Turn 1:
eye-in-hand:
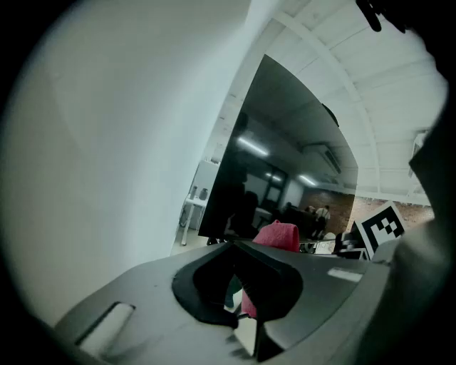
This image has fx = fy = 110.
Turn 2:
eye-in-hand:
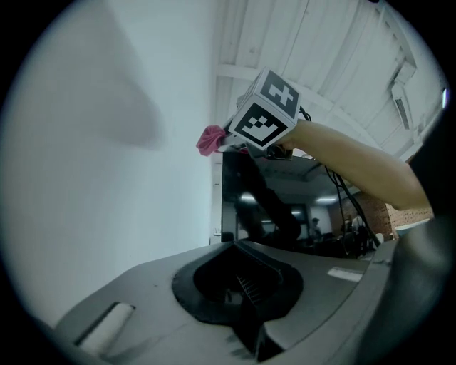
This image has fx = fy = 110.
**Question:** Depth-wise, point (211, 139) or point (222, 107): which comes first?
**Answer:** Looks like point (211, 139).

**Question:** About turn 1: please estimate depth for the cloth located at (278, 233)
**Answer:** Its depth is about 137 mm.

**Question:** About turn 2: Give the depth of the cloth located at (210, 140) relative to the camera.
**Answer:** I'd estimate 240 mm.

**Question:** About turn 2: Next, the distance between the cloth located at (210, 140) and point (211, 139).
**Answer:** Estimated: 4 mm.

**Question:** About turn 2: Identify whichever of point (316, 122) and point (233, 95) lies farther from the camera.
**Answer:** Point (316, 122) is the more distant one.

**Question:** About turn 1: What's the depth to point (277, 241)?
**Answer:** The camera is 131 mm from point (277, 241).

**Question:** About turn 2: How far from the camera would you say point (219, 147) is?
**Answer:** 243 mm.

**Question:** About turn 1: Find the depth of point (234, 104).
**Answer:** Maybe 1946 mm.

